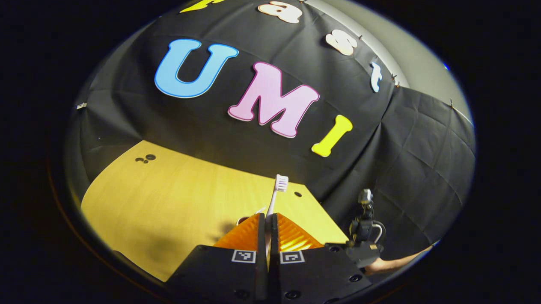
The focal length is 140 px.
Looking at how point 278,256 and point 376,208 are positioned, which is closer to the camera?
point 278,256

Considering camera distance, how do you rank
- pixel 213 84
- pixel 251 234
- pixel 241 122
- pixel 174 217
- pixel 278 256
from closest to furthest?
pixel 278 256, pixel 251 234, pixel 174 217, pixel 213 84, pixel 241 122

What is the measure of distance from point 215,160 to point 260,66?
0.560 meters

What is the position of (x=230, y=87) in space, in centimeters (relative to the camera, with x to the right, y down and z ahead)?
(-16.5, -30.4, 48.8)

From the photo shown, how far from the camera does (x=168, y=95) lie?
0.425m

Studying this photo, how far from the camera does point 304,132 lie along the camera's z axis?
68.7 cm

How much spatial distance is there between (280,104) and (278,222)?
56.6 cm

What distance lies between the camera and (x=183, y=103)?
0.475 m

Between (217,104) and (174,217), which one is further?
(217,104)

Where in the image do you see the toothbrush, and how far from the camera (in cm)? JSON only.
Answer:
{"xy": [279, 184], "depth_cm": 17.3}

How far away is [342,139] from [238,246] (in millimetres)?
841

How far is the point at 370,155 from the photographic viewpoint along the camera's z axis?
788 millimetres

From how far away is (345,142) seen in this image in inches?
30.52

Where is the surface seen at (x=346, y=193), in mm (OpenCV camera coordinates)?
(588, 361, 898)

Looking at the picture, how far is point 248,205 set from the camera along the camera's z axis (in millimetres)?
527

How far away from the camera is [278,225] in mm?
109

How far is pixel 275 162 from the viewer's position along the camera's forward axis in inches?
29.98

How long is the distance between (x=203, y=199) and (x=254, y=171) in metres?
0.373
